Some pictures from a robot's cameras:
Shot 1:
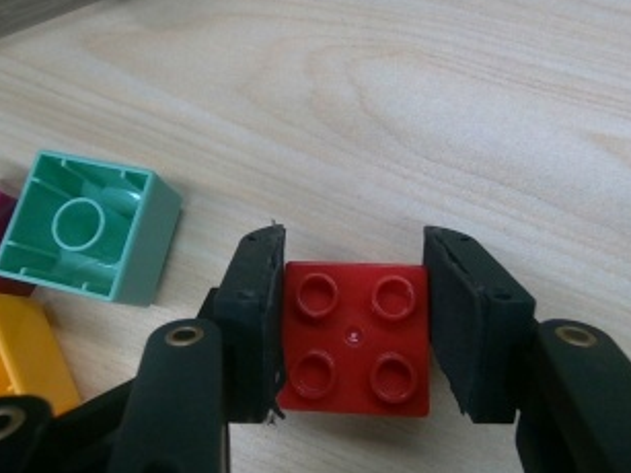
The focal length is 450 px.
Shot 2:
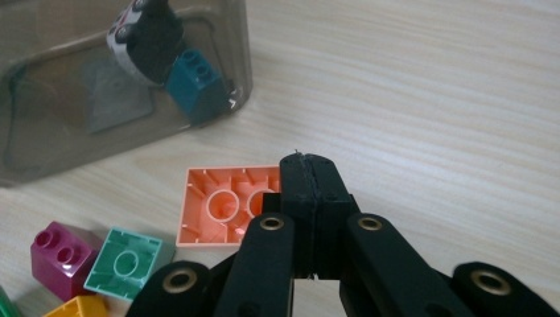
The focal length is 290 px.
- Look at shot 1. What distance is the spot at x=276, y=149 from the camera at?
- 12.9 cm
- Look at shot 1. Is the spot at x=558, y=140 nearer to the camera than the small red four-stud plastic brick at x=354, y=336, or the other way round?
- the small red four-stud plastic brick at x=354, y=336
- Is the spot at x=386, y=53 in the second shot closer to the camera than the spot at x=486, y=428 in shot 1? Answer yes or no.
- no
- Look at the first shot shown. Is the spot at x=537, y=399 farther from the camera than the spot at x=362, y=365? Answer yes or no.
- no
